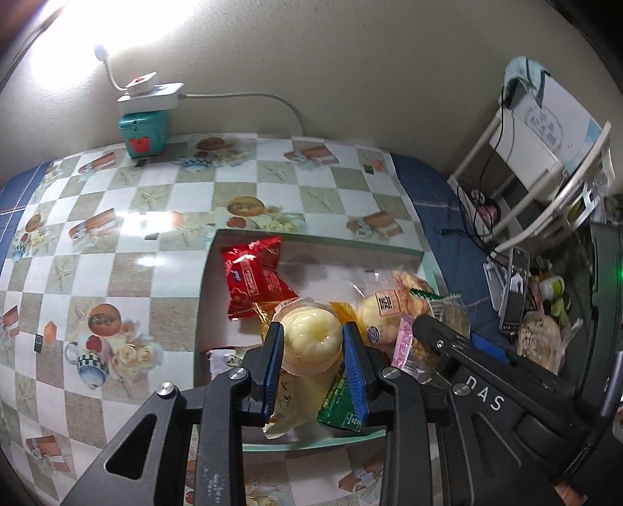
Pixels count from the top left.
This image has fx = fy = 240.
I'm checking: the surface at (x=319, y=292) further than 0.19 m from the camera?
yes
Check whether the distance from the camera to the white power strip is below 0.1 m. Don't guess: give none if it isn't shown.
no
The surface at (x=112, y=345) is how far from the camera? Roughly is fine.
0.19 m
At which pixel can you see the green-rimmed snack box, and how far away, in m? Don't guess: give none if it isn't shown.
(x=311, y=238), 0.29 m
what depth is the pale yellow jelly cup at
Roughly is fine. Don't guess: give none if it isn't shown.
0.12 m
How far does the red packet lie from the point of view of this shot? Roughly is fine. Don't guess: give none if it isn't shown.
0.23 m
